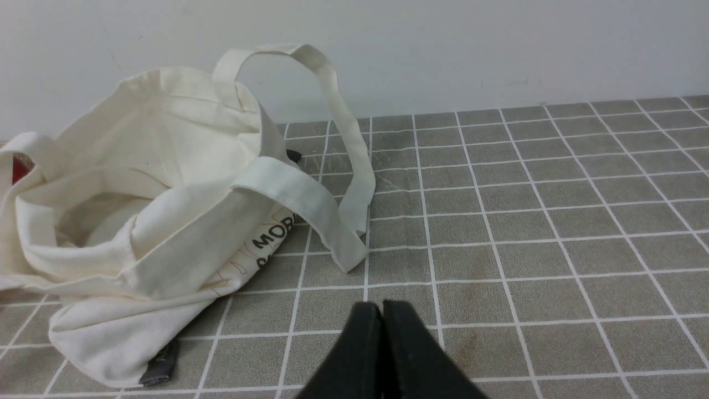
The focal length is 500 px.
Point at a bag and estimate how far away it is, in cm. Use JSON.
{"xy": [138, 221], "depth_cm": 32.5}
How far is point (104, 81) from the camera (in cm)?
58.2
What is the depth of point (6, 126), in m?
0.625
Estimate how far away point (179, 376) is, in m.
0.316
